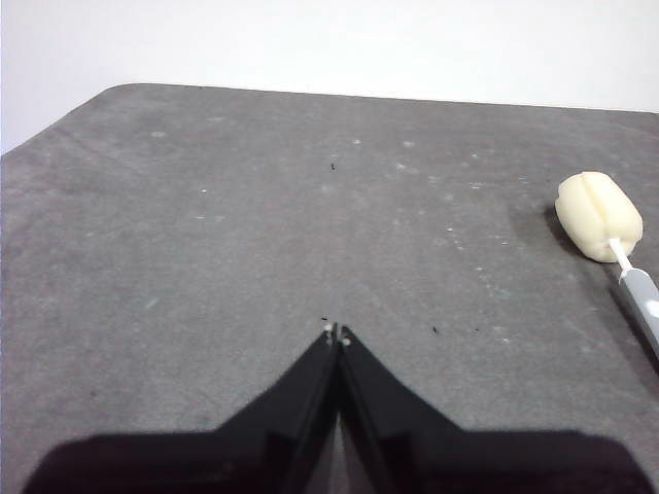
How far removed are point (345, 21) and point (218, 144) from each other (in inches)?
11.31

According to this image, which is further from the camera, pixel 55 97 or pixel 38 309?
pixel 55 97

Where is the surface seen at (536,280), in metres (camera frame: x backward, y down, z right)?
(-0.359, 0.025, 0.153)

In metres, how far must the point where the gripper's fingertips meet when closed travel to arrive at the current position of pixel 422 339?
0.178

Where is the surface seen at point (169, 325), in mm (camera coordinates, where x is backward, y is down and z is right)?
(-297, 50, -106)

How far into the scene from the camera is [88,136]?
54.8 cm

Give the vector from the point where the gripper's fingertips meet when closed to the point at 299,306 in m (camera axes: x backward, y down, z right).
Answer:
(-0.186, 0.013, -0.026)

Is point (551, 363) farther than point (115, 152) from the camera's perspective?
No

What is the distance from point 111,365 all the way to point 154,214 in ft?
0.570

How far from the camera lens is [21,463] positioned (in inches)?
8.56

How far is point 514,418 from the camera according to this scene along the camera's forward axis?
253mm

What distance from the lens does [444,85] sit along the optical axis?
0.723m

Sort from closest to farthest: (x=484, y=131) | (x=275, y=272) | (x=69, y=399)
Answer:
(x=69, y=399) < (x=275, y=272) < (x=484, y=131)

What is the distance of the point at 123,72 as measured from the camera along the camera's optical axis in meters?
0.723

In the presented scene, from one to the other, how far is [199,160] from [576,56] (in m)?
0.567

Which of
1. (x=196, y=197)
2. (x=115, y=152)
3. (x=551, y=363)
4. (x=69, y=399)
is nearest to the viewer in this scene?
(x=69, y=399)

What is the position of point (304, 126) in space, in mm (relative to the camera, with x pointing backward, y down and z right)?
(-615, -160, -43)

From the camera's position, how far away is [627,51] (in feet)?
2.258

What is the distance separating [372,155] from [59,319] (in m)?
0.362

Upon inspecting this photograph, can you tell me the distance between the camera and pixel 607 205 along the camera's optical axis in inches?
14.75

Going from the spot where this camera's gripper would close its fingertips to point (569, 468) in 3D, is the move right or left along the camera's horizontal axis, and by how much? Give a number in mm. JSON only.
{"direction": "right", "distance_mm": 26}

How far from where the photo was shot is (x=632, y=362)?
292mm

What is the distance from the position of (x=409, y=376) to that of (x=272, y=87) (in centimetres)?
58.0

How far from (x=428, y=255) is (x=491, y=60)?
0.459 m

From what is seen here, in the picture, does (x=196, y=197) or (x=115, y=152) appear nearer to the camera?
(x=196, y=197)

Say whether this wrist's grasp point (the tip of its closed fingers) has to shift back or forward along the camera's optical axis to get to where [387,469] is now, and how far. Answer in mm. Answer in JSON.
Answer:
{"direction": "back", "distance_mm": 64}

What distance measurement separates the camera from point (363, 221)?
0.418 metres
